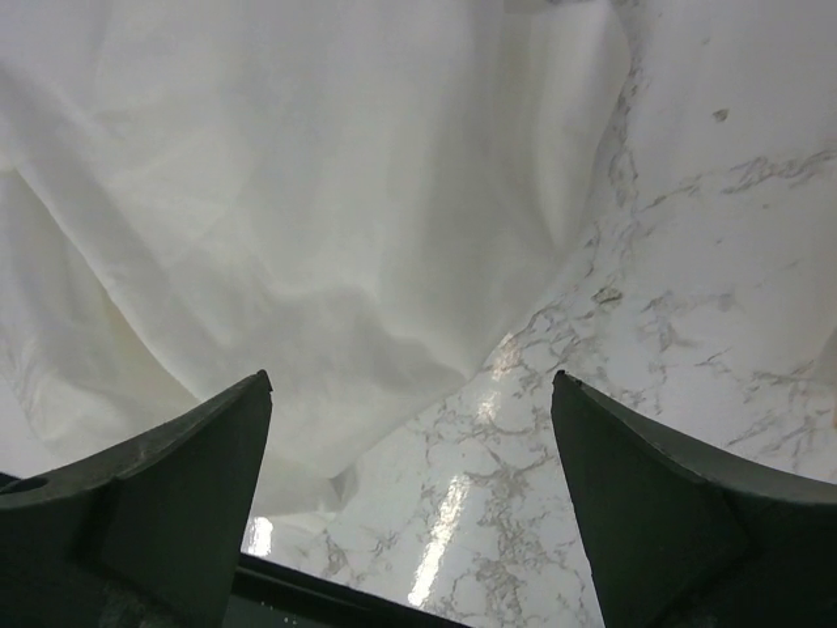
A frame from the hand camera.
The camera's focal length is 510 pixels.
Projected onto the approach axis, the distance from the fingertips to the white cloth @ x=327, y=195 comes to 76 millimeters.
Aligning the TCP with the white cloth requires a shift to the left.
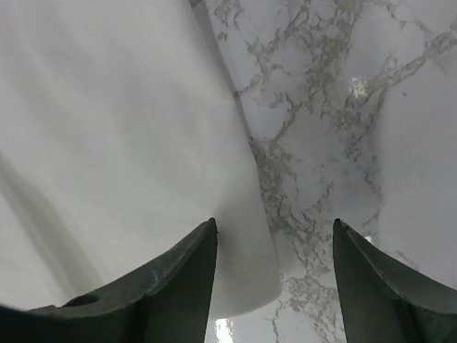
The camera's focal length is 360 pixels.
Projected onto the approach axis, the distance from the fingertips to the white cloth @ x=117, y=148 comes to 33 millimeters.
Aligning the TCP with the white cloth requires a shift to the left.
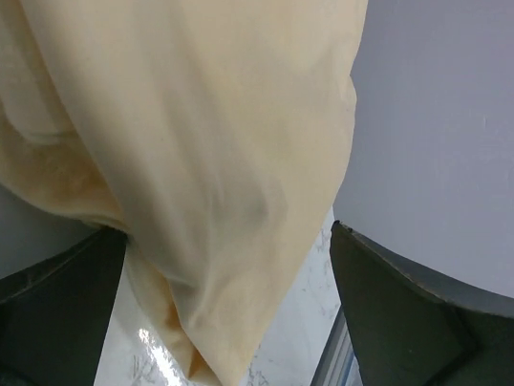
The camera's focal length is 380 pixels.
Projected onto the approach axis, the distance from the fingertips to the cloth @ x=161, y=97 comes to 7 millimeters.
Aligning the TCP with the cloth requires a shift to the left.
